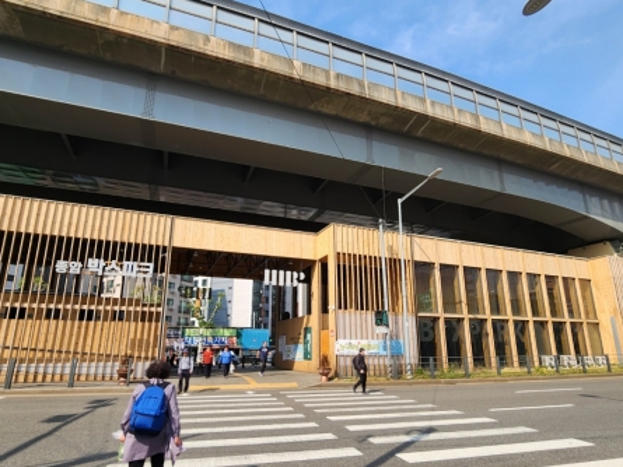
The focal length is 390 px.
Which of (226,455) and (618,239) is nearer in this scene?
(226,455)

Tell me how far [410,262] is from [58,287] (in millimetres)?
18807

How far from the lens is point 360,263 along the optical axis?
2275 cm

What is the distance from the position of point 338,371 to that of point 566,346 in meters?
18.2

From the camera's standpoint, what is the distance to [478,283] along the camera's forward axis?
82.9 ft

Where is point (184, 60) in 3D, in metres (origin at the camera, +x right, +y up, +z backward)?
(-5.25, 7.10, -16.79)

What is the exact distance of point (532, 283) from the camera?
27210 mm

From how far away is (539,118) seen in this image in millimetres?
24234

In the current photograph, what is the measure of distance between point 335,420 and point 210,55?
1456 centimetres

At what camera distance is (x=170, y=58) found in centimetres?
1661

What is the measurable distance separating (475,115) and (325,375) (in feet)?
52.2

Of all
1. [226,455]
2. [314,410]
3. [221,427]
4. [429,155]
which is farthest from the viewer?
[429,155]

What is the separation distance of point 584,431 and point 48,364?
20.1 metres

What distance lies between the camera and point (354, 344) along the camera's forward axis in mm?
20632

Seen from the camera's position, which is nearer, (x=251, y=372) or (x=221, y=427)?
(x=221, y=427)

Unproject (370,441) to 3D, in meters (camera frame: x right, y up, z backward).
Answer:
(1.09, -3.82, -6.85)

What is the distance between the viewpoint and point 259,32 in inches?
709

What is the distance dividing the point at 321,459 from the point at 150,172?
20.5m

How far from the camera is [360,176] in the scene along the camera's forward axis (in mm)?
22232

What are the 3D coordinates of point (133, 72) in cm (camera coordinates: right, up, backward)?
(-752, 680, -1723)

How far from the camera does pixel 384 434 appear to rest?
7402mm

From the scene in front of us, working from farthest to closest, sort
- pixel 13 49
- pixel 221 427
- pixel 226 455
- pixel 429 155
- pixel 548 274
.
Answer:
pixel 548 274
pixel 429 155
pixel 13 49
pixel 221 427
pixel 226 455

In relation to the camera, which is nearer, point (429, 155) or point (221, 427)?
point (221, 427)
